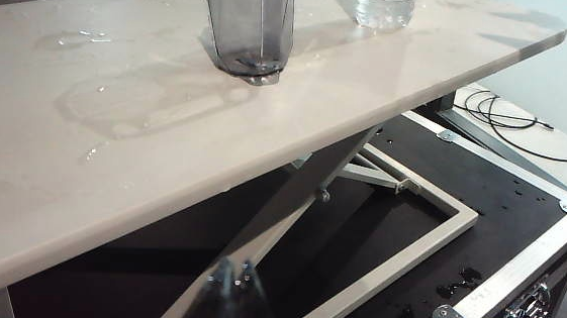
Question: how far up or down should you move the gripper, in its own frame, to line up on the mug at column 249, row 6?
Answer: down by 3.3 cm

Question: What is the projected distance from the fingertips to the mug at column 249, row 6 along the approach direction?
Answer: 27.7 cm

